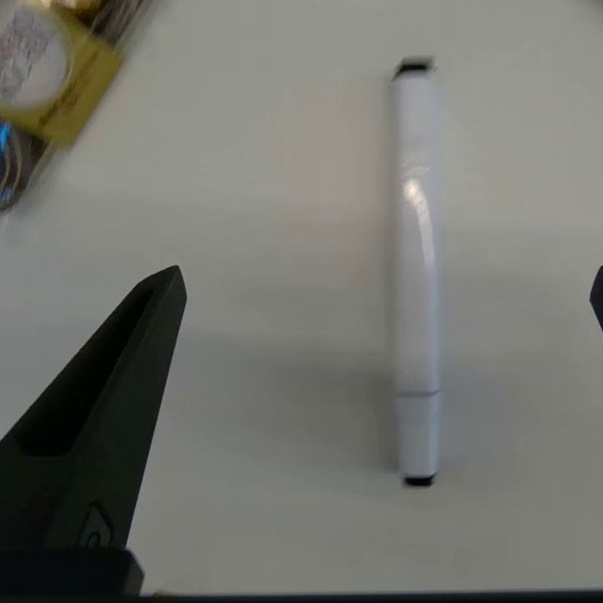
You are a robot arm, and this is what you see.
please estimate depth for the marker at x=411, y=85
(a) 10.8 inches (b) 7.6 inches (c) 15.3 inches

b

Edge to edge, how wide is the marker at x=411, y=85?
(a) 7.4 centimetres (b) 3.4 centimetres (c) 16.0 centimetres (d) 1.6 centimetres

d

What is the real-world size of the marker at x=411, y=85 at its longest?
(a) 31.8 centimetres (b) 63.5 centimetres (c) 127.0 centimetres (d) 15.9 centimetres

d

